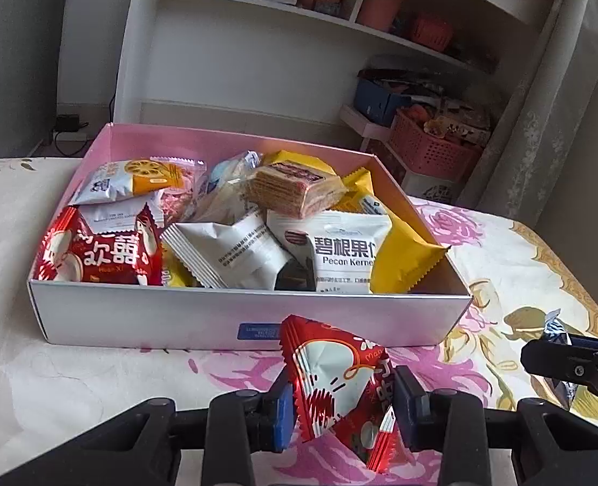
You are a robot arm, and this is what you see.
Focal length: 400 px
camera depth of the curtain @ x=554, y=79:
0.69 m.
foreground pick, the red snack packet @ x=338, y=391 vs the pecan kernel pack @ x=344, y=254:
The red snack packet.
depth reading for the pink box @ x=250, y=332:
0.21 m.
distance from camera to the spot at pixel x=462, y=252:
0.37 m.
